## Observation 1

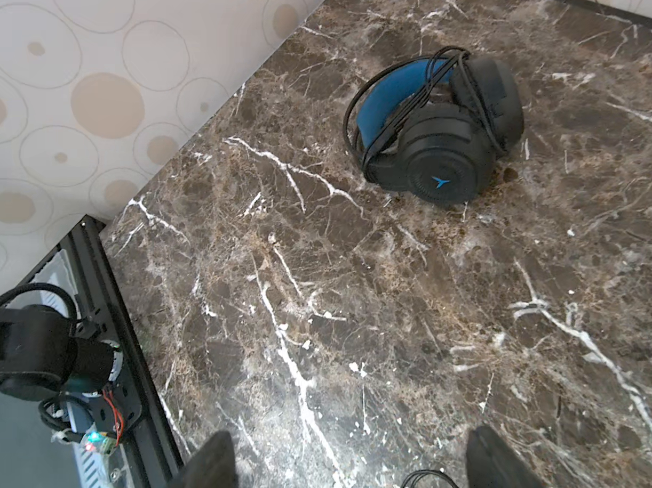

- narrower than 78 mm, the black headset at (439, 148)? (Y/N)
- N
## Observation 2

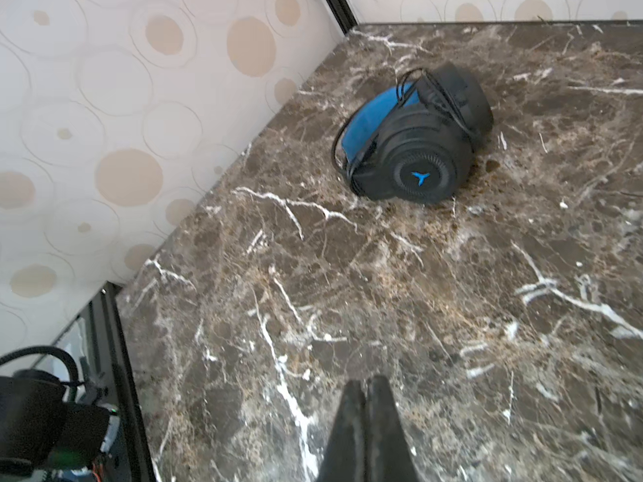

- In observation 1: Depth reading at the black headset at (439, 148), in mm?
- 335 mm
